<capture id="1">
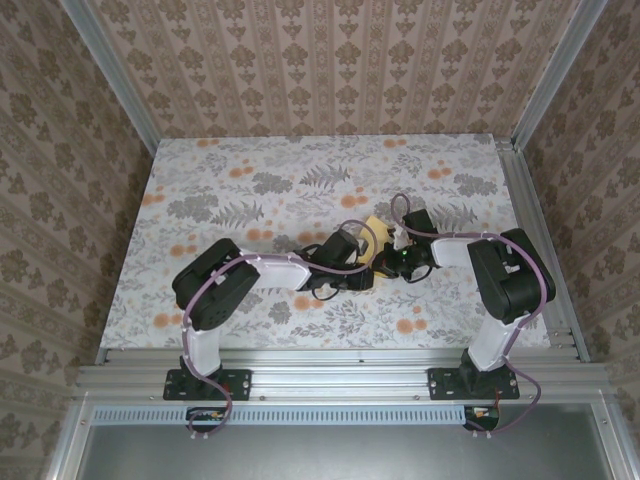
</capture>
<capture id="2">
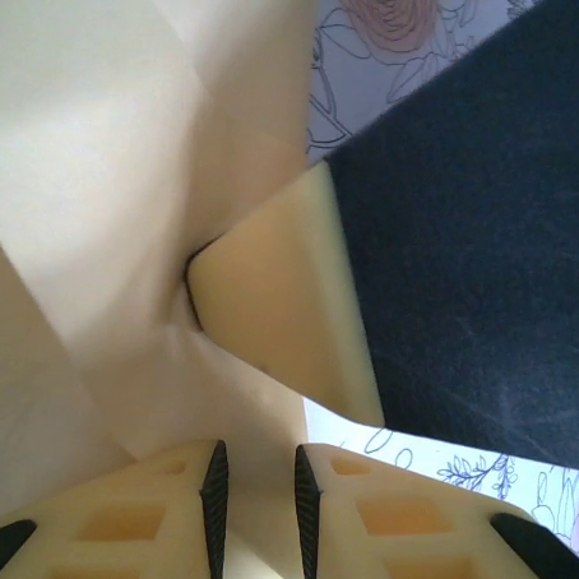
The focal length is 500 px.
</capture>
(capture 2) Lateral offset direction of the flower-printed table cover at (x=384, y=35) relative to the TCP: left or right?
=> Right.
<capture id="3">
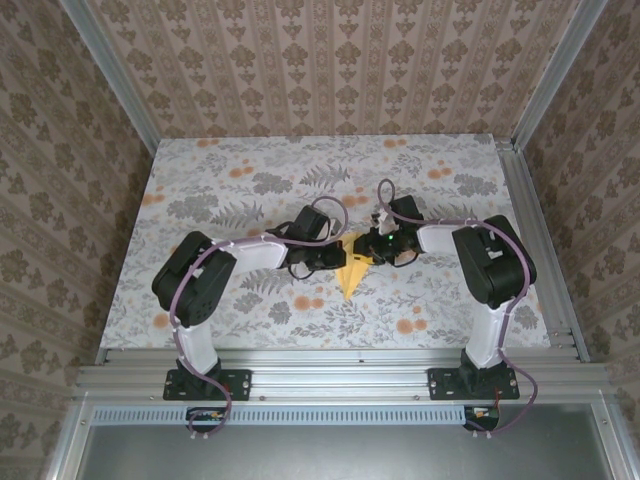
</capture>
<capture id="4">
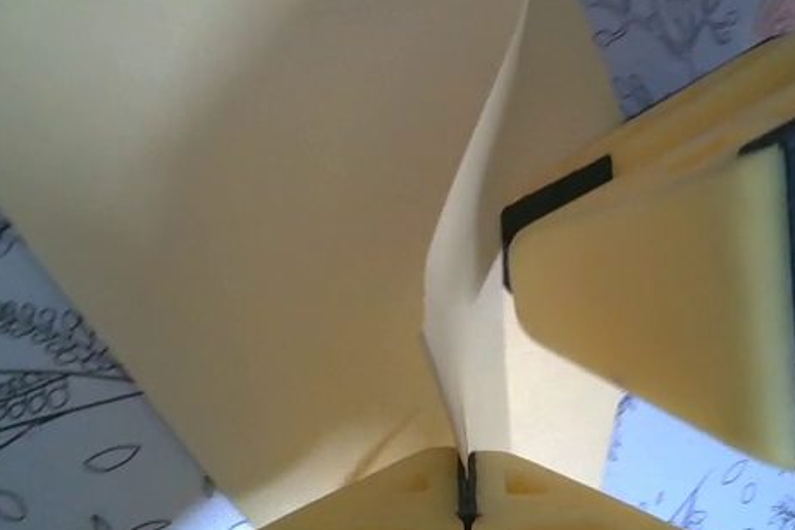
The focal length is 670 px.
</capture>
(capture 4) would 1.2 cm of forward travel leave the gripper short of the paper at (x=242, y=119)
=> Yes.
